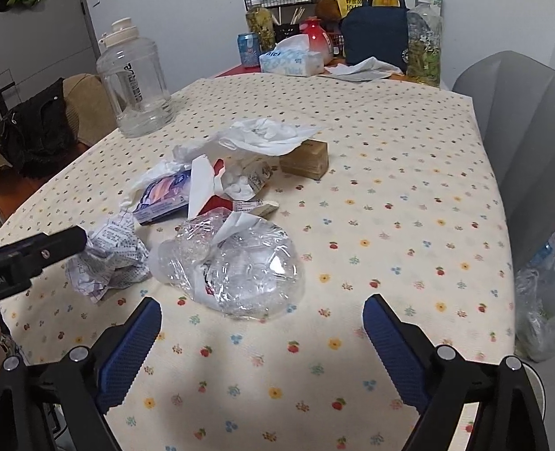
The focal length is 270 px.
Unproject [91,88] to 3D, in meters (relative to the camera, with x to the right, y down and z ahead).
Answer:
(-0.494, -0.368, 0.536)

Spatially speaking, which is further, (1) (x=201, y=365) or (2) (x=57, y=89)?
(2) (x=57, y=89)

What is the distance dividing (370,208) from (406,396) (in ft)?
0.622

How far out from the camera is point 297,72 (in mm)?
561

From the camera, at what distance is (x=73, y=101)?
53.3 cm

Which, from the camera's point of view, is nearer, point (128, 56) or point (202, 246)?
point (202, 246)

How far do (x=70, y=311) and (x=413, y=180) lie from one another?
1.184 ft

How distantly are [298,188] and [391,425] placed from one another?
22.2cm

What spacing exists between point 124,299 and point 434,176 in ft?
1.079

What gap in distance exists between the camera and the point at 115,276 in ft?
0.635

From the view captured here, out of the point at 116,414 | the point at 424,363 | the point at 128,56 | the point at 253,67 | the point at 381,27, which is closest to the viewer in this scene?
the point at 424,363

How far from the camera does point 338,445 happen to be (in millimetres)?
110

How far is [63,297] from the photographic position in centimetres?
19.4

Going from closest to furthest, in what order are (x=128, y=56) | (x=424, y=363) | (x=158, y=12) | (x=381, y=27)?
1. (x=424, y=363)
2. (x=128, y=56)
3. (x=381, y=27)
4. (x=158, y=12)

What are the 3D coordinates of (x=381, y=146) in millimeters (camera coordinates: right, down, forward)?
(132, -98, 314)

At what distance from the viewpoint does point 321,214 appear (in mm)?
240

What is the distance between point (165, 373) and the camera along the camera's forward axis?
14.8 centimetres

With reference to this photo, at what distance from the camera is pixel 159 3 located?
934mm

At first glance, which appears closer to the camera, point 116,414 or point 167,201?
point 116,414

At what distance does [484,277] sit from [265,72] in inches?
25.38

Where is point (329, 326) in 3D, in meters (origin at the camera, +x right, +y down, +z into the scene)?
(0.034, 0.065, 0.165)

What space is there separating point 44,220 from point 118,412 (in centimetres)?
31.6

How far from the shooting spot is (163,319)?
0.178 m
